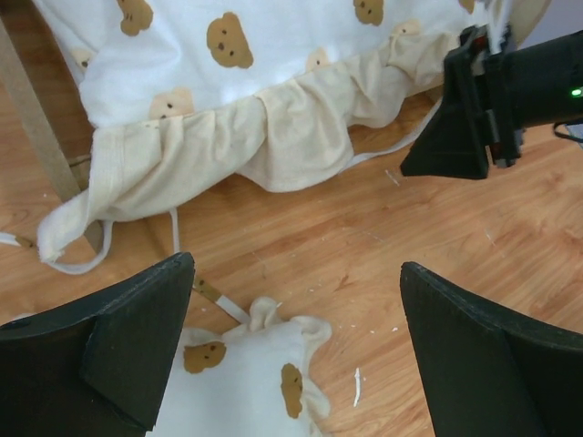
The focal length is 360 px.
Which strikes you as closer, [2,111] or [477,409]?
[477,409]

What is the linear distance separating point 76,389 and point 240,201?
0.313m

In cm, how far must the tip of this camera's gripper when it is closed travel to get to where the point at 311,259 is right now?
22.7

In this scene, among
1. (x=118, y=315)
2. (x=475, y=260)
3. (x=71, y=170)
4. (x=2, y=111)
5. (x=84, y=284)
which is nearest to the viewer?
(x=118, y=315)

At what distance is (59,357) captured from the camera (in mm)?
67

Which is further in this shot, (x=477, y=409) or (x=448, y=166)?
(x=448, y=166)

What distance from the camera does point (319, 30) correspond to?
29.6cm

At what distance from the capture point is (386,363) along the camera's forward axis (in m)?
0.350

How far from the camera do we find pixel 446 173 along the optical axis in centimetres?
30.7

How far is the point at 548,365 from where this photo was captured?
0.061 m

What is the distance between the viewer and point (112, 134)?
22.3 centimetres

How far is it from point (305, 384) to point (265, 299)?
0.079 metres

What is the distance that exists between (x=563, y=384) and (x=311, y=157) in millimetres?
264

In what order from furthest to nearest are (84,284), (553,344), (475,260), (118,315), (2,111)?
1. (475,260)
2. (2,111)
3. (84,284)
4. (118,315)
5. (553,344)

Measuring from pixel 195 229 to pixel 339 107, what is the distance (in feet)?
0.592

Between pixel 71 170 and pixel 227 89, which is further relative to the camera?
pixel 227 89

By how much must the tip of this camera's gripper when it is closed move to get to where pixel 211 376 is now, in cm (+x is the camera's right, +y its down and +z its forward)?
(-6.0, 9.1, 10.1)

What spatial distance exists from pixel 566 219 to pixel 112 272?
583 millimetres

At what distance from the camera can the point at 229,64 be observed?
264 mm

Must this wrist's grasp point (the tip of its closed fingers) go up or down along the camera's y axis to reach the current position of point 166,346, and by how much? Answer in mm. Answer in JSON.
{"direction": "down", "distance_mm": 24}

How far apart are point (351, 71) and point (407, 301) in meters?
0.242

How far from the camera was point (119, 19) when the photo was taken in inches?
9.25

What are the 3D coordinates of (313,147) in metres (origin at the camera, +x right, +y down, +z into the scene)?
(0.014, -0.064, 0.306)

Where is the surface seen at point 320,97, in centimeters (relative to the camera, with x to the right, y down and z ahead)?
(1.9, -10.4, 29.9)

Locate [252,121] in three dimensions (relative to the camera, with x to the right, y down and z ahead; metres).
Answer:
(-0.034, -0.078, 0.275)

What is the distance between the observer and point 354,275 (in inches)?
14.98

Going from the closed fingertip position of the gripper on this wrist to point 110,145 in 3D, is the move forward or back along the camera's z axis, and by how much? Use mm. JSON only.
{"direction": "forward", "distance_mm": 72}
